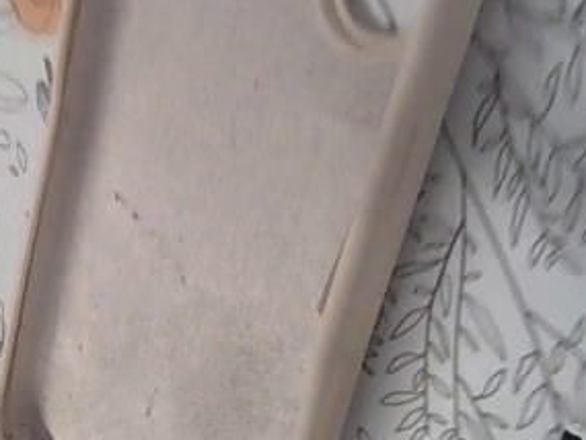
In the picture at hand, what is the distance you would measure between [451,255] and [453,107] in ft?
0.07

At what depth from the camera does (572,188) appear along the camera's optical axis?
11.9 centimetres

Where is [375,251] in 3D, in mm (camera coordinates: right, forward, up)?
(11, 130, -4)

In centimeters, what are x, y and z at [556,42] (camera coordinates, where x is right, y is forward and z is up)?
(3.3, 11.9, 2.3)

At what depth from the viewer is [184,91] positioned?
6.24 inches

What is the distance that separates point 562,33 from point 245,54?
53mm

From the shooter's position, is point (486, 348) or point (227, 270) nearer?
point (486, 348)

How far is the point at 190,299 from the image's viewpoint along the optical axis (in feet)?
0.53

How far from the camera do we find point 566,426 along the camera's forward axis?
4.82 inches

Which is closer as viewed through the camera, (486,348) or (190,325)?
(486,348)

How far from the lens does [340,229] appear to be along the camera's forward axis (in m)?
0.14

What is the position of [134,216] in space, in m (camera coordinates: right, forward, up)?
(-0.031, 0.168, 0.001)

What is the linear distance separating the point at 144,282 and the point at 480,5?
0.264ft

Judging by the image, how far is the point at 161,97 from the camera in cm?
16.2

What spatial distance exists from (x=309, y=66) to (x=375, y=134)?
1.6 cm

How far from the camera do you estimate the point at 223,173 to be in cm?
15.5

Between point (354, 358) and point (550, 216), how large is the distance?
35mm

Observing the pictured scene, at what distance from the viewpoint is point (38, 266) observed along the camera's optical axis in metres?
0.18

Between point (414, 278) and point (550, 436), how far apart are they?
2.8 cm

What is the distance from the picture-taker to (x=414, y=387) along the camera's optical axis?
13.6cm
